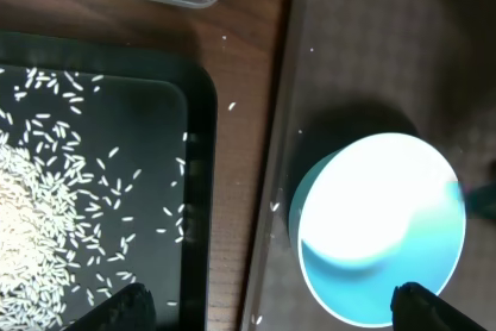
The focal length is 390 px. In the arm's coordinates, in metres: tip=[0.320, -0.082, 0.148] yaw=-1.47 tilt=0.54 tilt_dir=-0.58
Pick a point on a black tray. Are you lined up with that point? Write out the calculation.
Black tray: pixel (194, 191)
Where the gripper would land: (182, 210)
Error right in the picture ≈ 0.007 m
Error up in the picture ≈ 0.012 m
Picture right, in the arm's axes = (cos(yaw), sin(yaw)) = (cos(-1.47), sin(-1.47)) = (0.101, -0.995)
Picture up, in the arm's axes = (-sin(yaw), cos(yaw)) = (0.995, 0.101)
Move = error right * picture right + error up * picture up = 0.007 * (0.101, -0.995) + 0.012 * (0.995, 0.101) = (0.013, -0.006) m
Goal = tip + move = (0.320, -0.082) + (0.013, -0.006) = (0.333, -0.088) m
Distance to move = sqrt(0.013^2 + (-0.006)^2) = 0.014 m
Lined up (within 0.02 m)? 0.014 < 0.02, so yes
